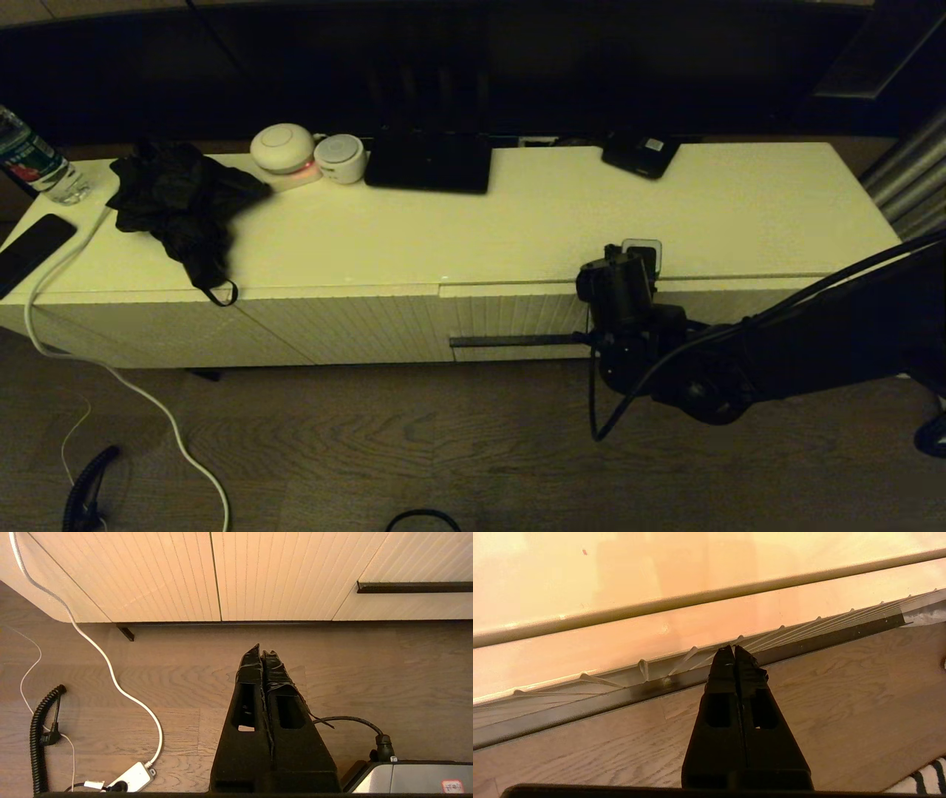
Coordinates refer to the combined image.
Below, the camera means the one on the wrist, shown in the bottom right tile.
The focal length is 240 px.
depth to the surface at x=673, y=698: 523 mm
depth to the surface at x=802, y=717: 582 mm
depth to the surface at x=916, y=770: 649 mm
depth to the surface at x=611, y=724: 485 mm
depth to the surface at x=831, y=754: 588 mm
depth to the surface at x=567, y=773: 453 mm
